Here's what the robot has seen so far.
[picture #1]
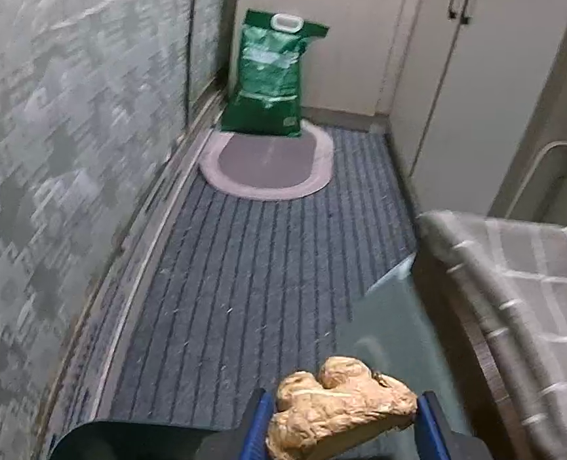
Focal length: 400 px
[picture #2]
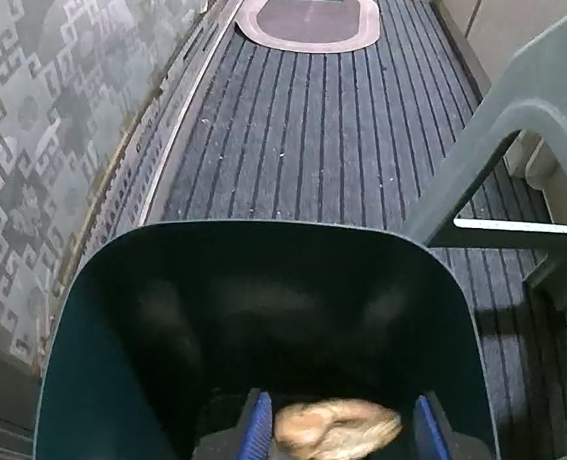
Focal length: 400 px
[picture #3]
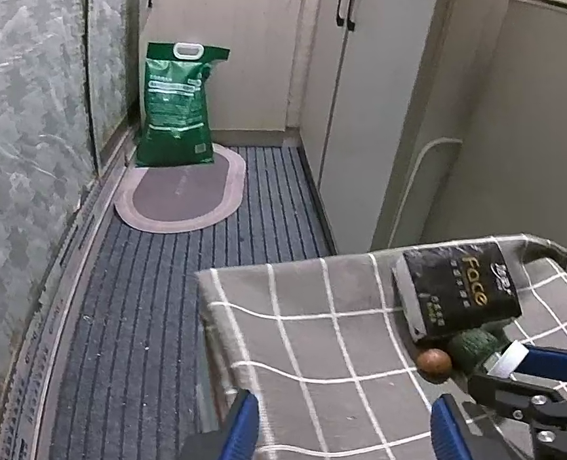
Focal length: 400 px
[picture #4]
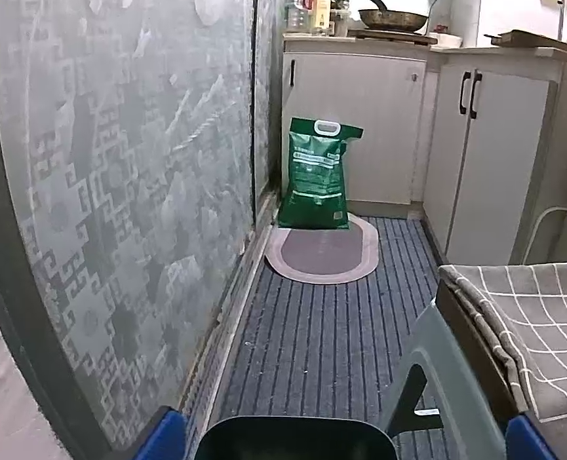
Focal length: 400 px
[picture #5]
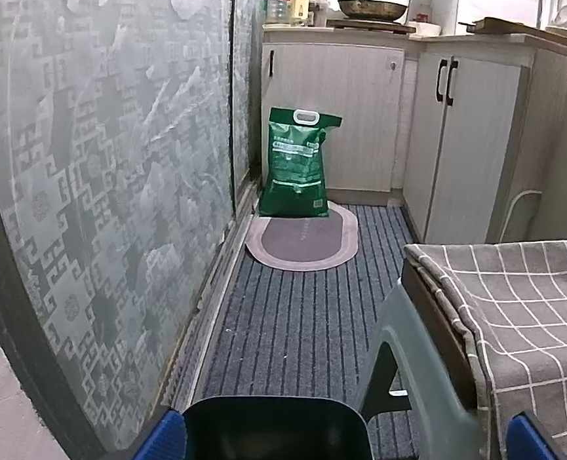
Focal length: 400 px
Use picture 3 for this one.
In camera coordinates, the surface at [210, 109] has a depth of 139.0cm.
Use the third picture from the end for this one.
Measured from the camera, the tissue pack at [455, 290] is 21.6cm away.
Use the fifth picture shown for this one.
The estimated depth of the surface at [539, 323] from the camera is 30.7cm.
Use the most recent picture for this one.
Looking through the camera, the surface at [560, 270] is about 37.6cm away.
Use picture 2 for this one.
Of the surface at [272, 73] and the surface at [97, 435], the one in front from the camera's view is the surface at [97, 435].
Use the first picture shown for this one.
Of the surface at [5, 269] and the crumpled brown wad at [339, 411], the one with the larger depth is the surface at [5, 269].
